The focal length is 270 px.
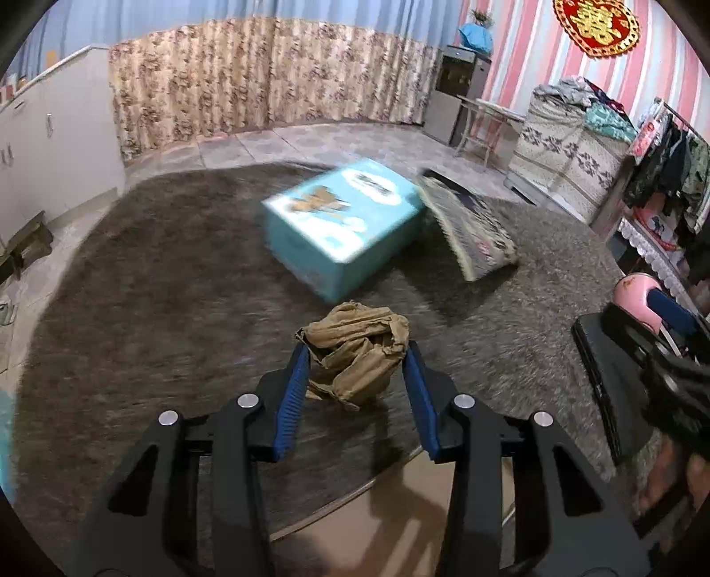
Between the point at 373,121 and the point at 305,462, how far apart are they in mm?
2728

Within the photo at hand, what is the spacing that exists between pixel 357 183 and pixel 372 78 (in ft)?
8.076

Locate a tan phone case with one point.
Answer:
(377, 533)

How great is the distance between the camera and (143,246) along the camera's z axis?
181 mm

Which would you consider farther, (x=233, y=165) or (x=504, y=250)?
(x=233, y=165)

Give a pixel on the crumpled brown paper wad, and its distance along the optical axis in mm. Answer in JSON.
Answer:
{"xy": [355, 354], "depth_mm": 107}

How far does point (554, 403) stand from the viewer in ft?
0.492

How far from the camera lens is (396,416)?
14.0 centimetres

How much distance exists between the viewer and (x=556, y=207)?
150.3 cm

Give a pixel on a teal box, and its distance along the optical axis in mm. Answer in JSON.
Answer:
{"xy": [342, 221], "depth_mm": 167}

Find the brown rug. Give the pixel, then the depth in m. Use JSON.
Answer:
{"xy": [155, 288], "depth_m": 0.161}

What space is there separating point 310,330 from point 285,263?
89mm

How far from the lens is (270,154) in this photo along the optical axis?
1523 millimetres

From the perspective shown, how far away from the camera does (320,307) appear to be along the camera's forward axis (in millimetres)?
179

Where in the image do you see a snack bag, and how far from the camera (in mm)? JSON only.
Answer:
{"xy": [471, 230], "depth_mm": 185}

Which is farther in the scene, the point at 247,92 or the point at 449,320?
the point at 247,92

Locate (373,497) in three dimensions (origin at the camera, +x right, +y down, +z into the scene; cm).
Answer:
(0.9, 10.7, 10.6)

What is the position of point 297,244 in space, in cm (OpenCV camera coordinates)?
(-3.5, -2.4, 16.7)

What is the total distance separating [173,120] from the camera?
1.376 m

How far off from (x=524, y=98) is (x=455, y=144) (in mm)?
859

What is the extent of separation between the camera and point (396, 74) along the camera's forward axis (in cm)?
197.0
